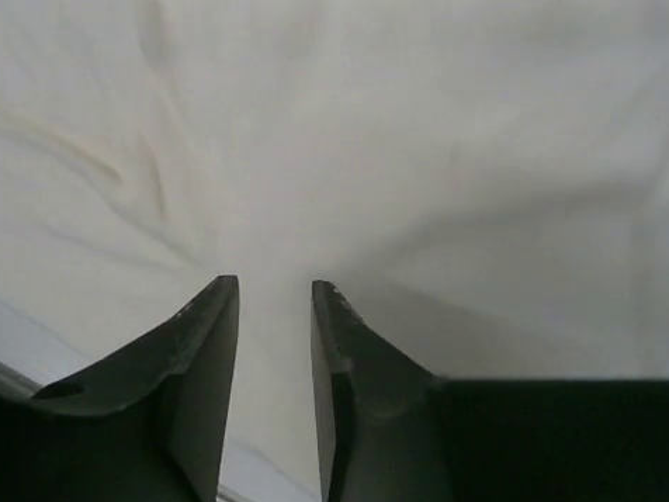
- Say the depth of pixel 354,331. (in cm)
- It's 10.6 centimetres away.
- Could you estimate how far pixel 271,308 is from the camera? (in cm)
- Pixel 271,308 sits about 22.6 centimetres away.
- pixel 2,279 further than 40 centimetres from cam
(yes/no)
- no
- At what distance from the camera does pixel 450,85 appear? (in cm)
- It's roughly 17.6 centimetres from the lens.
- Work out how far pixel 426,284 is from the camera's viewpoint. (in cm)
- About 19.9 centimetres.
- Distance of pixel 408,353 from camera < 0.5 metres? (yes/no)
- yes
